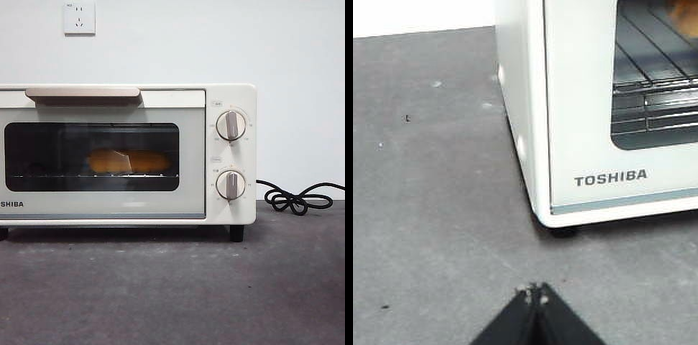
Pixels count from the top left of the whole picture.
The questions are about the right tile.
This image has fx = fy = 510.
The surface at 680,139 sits two hundred eighty-two millimetres from the camera.
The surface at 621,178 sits two hundred eighty-nine millimetres from the camera.
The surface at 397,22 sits seven hundred one millimetres from the camera.
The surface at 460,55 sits six hundred twenty millimetres from the camera.
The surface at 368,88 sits five hundred fifty millimetres from the camera.
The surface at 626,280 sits two hundred ninety-one millimetres from the camera.
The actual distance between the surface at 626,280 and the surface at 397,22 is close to five hundred thirty-seven millimetres.
